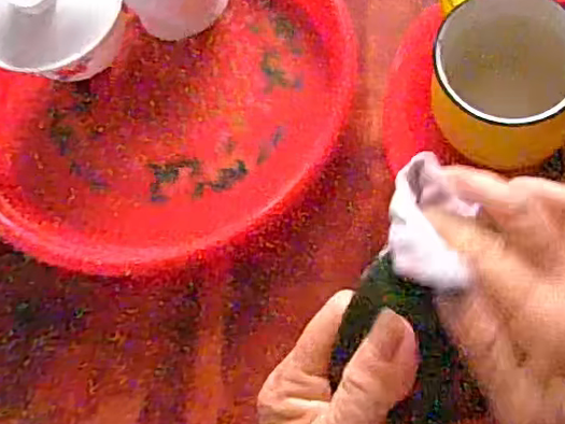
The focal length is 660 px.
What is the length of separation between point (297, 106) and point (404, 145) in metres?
0.079

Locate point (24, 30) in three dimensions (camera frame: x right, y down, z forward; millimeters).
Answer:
(-148, -111, 426)

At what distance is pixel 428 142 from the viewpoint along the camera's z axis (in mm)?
415

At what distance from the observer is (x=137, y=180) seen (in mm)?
461

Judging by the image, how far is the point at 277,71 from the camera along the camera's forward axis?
465 mm

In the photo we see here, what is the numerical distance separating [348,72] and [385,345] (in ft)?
0.772

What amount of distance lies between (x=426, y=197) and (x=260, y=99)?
22.3 centimetres

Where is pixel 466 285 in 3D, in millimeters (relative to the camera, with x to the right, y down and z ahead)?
(68, 27, 239)

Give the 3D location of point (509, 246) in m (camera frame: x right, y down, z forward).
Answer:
(0.086, 0.014, 0.243)

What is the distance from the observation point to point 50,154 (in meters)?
0.472

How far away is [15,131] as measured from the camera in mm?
475

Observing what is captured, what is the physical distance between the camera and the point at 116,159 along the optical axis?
47.0cm

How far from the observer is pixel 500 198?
249mm

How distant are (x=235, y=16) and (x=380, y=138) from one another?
14.7 centimetres

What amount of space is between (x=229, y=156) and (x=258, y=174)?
1.03 inches

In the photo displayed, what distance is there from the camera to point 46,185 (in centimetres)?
46.3

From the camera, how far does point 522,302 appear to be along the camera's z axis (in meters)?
0.228
